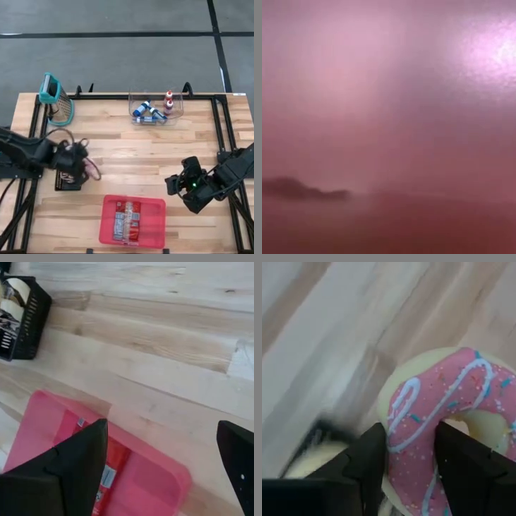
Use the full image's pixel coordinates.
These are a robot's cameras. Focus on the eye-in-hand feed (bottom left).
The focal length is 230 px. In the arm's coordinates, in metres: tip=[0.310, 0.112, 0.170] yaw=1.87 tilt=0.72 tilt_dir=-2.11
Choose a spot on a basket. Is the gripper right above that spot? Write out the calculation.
Basket: pixel (15, 322)
Going straight down, the gripper lands at: (231, 426)
Offset right in the picture: about -0.372 m
Offset up in the picture: about 0.194 m
Picture right, in the arm's axes = (cos(yaw), sin(yaw)) = (cos(1.87), sin(1.87)) = (-0.295, 0.956)
Picture up, in the arm's axes = (-sin(yaw), cos(yaw)) = (-0.956, -0.295)
Move = offset right * picture right + offset up * picture up = -0.372 * (-0.295, 0.956) + 0.194 * (-0.956, -0.295) = (-0.076, -0.413) m
Target = tip + move = (0.310, 0.112) + (-0.076, -0.413) = (0.234, -0.301) m
Distance to move = sqrt((-0.076)^2 + (-0.413)^2) = 0.420 m
Lined up (within 0.02 m)? 0.420 >= 0.02, so no
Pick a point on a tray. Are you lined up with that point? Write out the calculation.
Tray: pixel (42, 438)
Going straight down, the gripper lands at: (231, 426)
Offset right in the picture: about -0.292 m
Offset up in the picture: about -0.022 m
Picture right, in the arm's axes = (cos(yaw), sin(yaw)) = (cos(1.87), sin(1.87)) = (-0.295, 0.956)
Picture up, in the arm's axes = (-sin(yaw), cos(yaw)) = (-0.956, -0.295)
Move = offset right * picture right + offset up * picture up = -0.292 * (-0.295, 0.956) + (-0.022) * (-0.956, -0.295) = (0.107, -0.273) m
Target = tip + move = (0.310, 0.112) + (0.107, -0.273) = (0.417, -0.161) m
Distance to move = sqrt(0.107^2 + (-0.273)^2) = 0.293 m
Lined up (within 0.02 m)? 0.293 >= 0.02, so no
